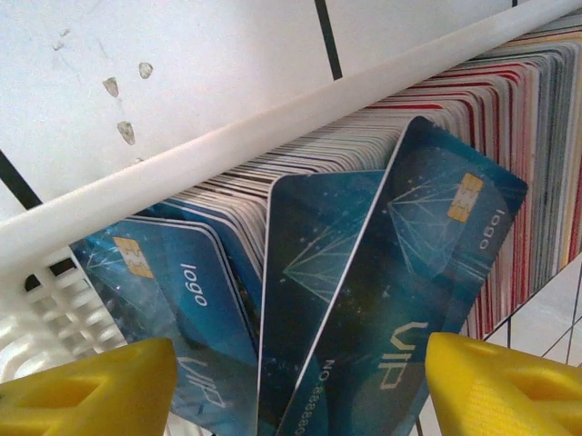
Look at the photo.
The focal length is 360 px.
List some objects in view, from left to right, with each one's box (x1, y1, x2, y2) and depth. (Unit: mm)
white plastic basket: [0, 0, 582, 382], 100 mm
blue plastic card: [258, 171, 384, 434], 67 mm
blue plastic card: [277, 117, 527, 436], 83 mm

